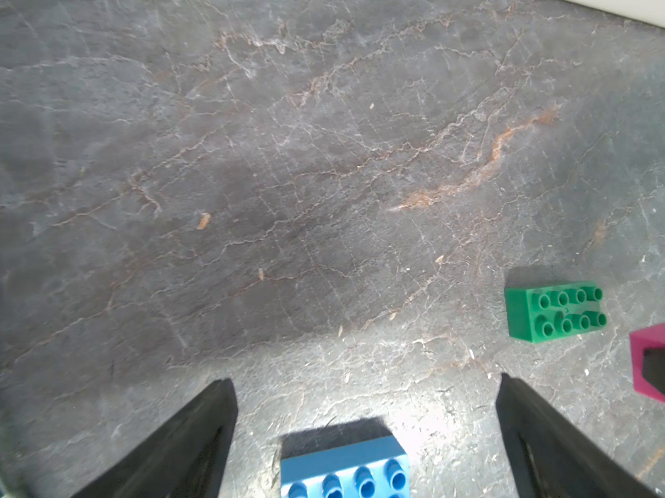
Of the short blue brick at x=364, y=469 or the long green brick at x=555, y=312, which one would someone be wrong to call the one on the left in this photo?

the long green brick

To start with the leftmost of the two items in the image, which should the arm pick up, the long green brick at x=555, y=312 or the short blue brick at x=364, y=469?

the short blue brick

